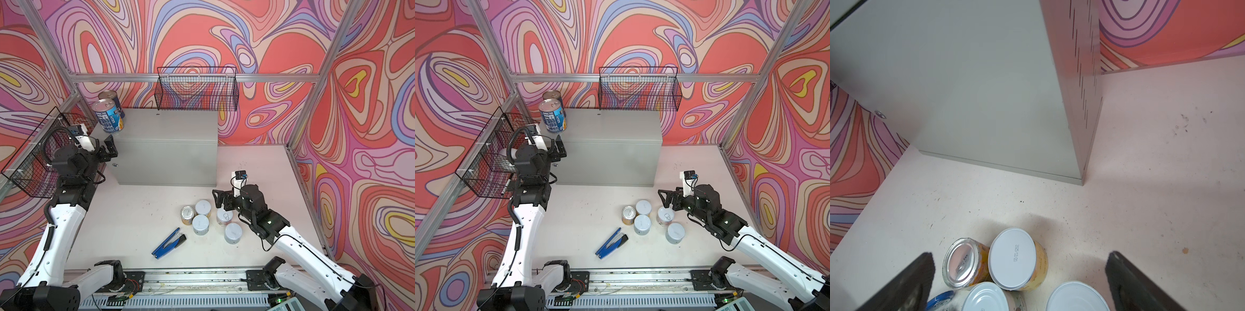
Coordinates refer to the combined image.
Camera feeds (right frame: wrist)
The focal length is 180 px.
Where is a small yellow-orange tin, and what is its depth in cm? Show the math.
Position in the image: (965, 263)
Edges: (943, 263), (988, 263)
Size in pixels = 988 - 943 = 45 px
Actual size ≈ 7.2 cm
Depth = focal length · actual size / size in pixels = 180 · 7.2 / 45 = 28.8 cm
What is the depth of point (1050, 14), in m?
0.148
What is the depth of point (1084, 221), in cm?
30.1
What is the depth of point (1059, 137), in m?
0.249
